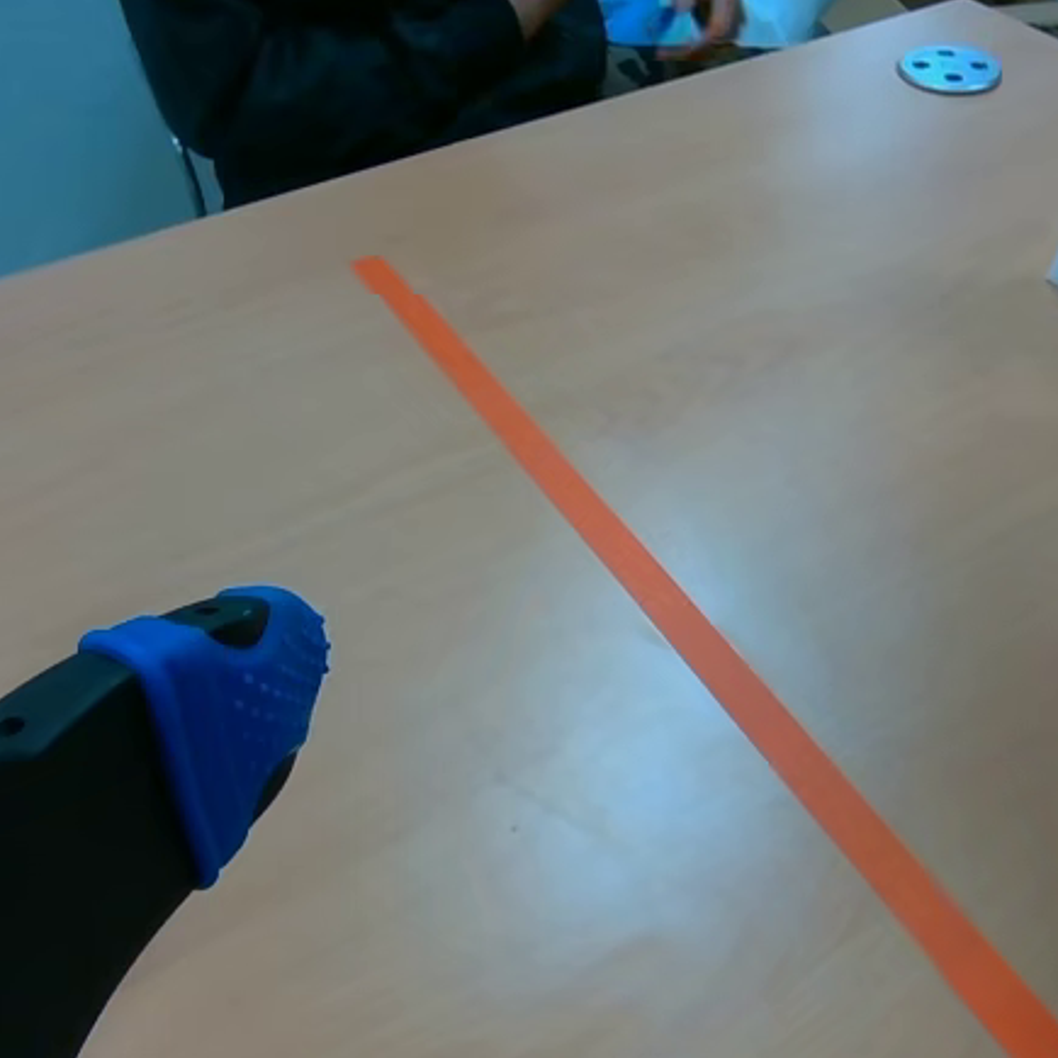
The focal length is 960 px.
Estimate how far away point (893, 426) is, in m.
0.449
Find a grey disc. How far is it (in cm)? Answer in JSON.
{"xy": [952, 74], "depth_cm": 68.9}
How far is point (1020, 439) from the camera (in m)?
0.444
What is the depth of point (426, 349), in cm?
48.3
